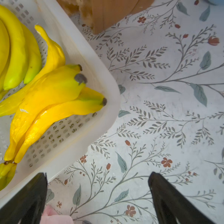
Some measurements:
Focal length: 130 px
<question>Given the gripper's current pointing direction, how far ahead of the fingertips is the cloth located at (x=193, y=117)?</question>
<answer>I'd say 10.9 centimetres.</answer>
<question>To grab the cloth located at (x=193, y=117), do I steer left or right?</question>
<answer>Confirmed: right.</answer>
